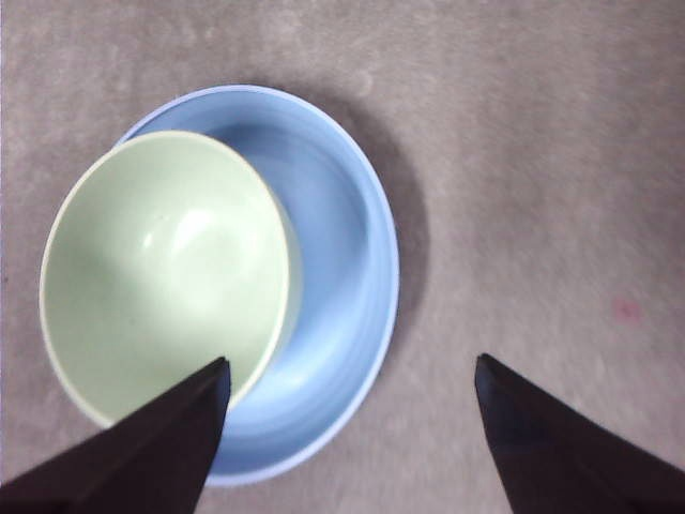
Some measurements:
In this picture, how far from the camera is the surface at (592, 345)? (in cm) It's about 21.2 cm away.
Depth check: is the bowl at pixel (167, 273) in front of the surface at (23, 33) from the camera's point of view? Yes
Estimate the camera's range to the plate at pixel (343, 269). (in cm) Approximately 24.9 cm.
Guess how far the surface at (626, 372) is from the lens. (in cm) Approximately 20.7 cm.
